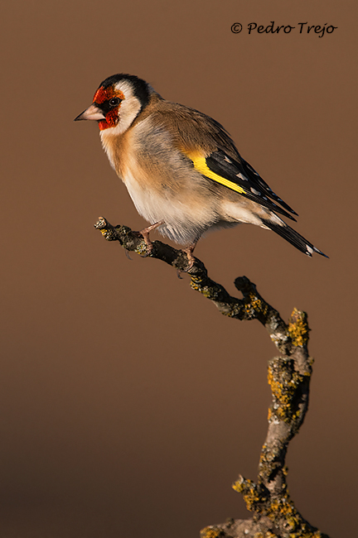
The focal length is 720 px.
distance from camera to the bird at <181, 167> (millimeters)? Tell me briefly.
The bird at <181, 167> has a depth from the camera of 298 millimeters.
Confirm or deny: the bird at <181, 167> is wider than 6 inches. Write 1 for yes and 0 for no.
0
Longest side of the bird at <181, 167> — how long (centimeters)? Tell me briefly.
In real life, the bird at <181, 167> is about 11.8 centimeters long.
